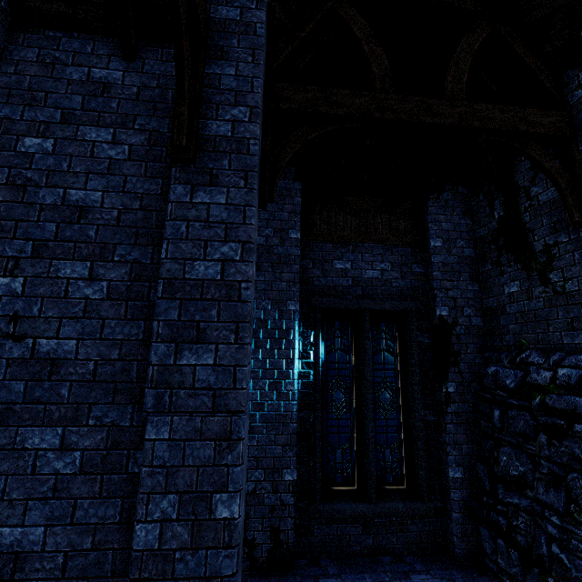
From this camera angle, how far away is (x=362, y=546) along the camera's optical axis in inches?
205

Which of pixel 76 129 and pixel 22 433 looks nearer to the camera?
pixel 22 433

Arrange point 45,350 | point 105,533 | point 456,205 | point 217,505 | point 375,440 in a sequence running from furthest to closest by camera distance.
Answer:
point 456,205, point 375,440, point 45,350, point 105,533, point 217,505

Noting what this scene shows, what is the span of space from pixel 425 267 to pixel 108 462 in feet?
20.7

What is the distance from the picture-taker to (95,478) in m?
2.47

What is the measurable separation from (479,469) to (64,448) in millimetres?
6338

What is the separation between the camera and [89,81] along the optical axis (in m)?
3.24

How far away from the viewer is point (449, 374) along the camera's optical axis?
5691 millimetres

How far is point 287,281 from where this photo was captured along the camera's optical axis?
18.9 ft

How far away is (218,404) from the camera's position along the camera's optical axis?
94.9 inches

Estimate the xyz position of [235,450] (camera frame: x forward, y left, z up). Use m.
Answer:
(2.34, 0.45, -1.28)

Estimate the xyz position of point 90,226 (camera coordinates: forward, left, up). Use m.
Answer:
(2.90, 2.00, 0.64)

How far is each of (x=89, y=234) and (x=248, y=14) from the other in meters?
2.99

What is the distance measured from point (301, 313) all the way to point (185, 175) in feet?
12.2

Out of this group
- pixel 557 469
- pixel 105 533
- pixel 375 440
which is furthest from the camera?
pixel 375 440

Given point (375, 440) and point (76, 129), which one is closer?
point (76, 129)

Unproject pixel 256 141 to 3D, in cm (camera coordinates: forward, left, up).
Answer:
(295, 35, 152)

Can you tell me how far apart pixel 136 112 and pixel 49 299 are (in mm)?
2184

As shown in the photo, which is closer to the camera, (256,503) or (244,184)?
(244,184)

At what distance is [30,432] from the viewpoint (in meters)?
2.49

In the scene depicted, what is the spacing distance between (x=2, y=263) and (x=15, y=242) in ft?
0.75

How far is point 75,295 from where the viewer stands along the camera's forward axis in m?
2.76

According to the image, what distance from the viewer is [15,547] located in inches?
91.4
